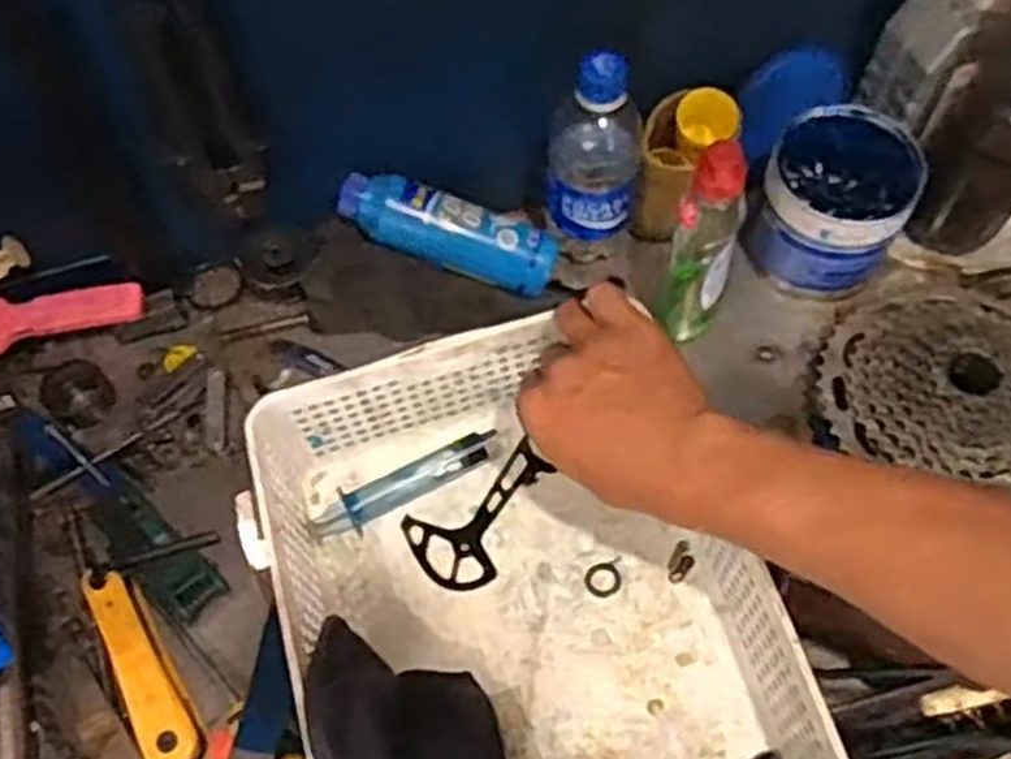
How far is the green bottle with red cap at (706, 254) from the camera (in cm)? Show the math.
Edges: (731, 140), (676, 343)
Physical span: about 14.0 cm
Apparent span = sqrt((731 - 676)^2 + (343 - 140)^2) = 210 px
Focal length: about 1000 px
Depth = focal length * physical span / apparent span = 1000 * 14.0 / 210 = 66.7 cm
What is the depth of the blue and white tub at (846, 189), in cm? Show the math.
Edges: (872, 110), (782, 289)
Physical span: about 14.4 cm
Apparent span = sqrt((872 - 782)^2 + (289 - 110)^2) = 200 px
Depth = focal length * physical span / apparent span = 1000 * 14.4 / 200 = 72.0 cm
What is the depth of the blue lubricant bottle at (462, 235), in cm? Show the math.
Edges: (339, 192), (556, 267)
Physical span: about 16.0 cm
Apparent span = sqrt((556 - 339)^2 + (267 - 192)^2) = 230 px
Depth = focal length * physical span / apparent span = 1000 * 16.0 / 230 = 69.6 cm
